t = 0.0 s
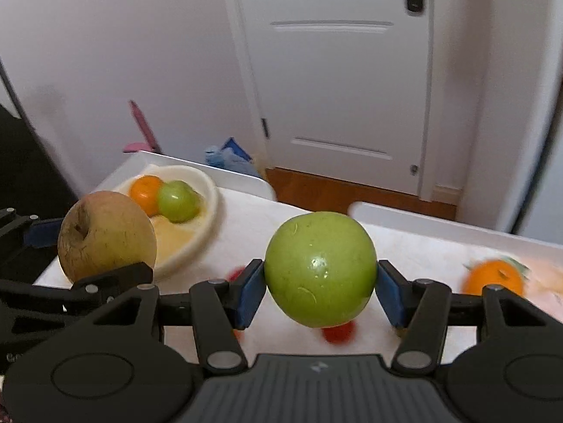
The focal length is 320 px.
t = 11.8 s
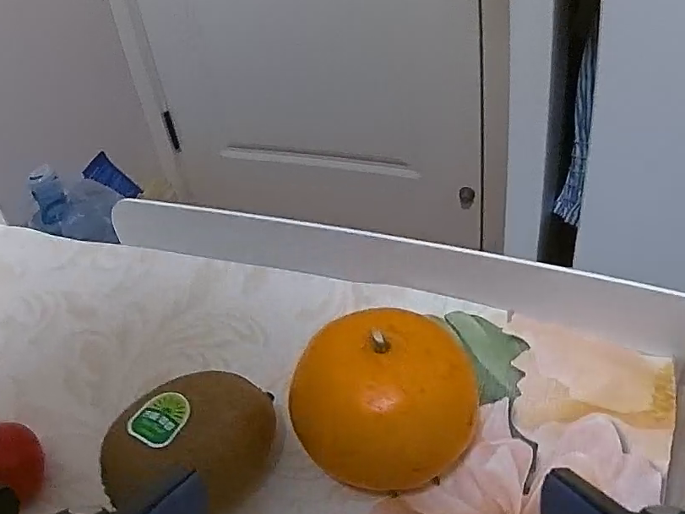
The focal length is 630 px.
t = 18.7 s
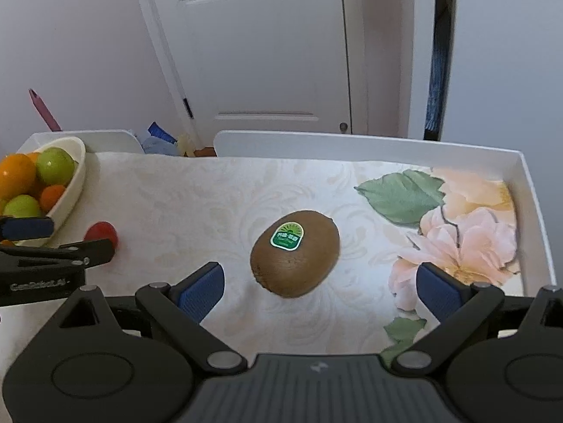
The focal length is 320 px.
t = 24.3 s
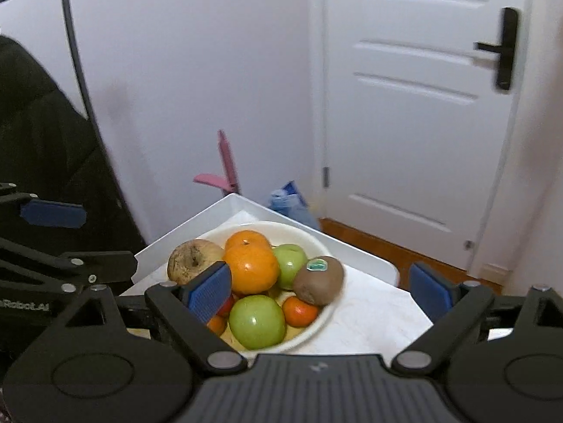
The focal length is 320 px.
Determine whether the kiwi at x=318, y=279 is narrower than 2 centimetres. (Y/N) N
